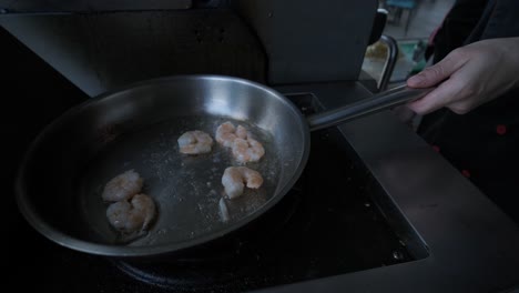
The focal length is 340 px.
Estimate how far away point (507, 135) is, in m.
0.47
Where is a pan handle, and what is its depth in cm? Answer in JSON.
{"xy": [366, 107], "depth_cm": 33.8}
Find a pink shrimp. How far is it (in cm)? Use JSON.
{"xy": [238, 180], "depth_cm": 34.2}
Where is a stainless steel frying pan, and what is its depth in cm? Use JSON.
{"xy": [160, 162], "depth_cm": 37.8}
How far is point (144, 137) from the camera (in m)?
0.41
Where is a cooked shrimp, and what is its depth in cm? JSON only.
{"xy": [132, 213], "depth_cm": 31.1}
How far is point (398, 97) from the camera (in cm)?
34.1
